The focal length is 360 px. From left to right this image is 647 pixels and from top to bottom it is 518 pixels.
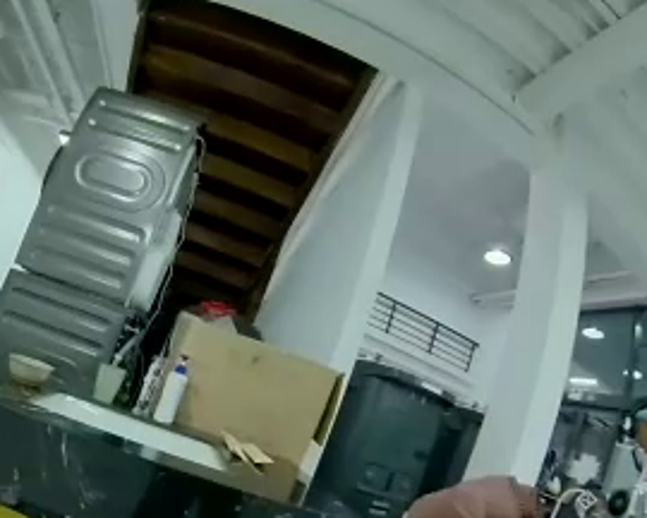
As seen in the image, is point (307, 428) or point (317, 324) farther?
point (317, 324)

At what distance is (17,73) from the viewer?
223.0 cm

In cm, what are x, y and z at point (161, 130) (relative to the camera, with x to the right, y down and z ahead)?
(-61.5, -55.4, 141.5)

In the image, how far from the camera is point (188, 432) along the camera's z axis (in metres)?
0.86

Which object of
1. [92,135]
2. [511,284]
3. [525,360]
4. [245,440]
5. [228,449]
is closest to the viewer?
[228,449]

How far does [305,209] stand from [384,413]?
1.50 metres

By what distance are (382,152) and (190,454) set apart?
66.22 inches

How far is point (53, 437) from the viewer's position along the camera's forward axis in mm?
415

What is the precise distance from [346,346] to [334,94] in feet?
4.88

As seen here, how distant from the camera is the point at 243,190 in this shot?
250.0 centimetres

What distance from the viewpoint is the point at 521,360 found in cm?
166.4

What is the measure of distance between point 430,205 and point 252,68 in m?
1.69

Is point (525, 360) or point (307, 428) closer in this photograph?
point (307, 428)

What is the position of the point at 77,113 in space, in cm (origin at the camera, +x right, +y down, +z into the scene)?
(-186.4, -132.9, 258.5)

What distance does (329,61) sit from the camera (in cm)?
209.8

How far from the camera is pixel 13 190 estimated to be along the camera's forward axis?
9.306 feet

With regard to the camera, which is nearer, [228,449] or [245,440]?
[228,449]

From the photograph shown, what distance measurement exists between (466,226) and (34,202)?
4.26 m

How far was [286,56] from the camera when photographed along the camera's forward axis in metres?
2.00

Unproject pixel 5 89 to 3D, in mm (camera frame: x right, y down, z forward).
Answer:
(-2391, -1631, 2298)

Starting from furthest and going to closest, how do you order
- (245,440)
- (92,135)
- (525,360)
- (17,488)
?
(525,360), (92,135), (245,440), (17,488)

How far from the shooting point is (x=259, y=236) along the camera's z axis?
8.946 ft

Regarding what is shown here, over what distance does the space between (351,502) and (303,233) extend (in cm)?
185.2
